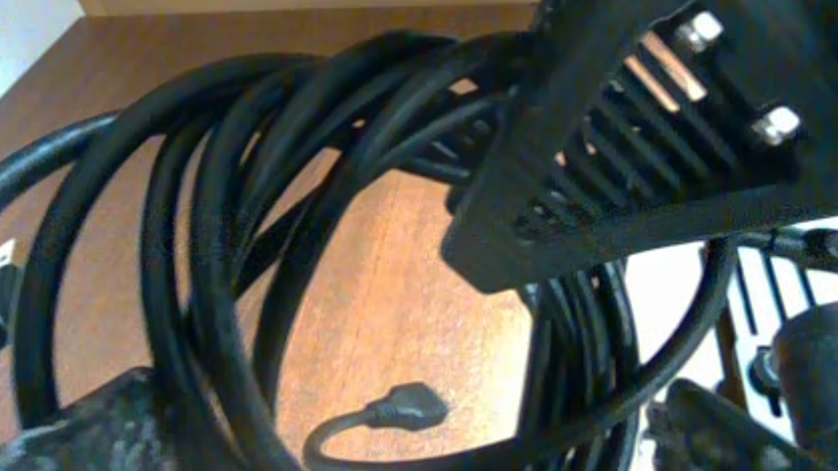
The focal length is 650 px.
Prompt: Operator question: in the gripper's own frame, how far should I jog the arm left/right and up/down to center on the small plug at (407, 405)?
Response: 1.0 cm left, 24.4 cm down.

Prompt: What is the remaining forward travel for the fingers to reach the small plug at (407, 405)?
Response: 24.1 cm.

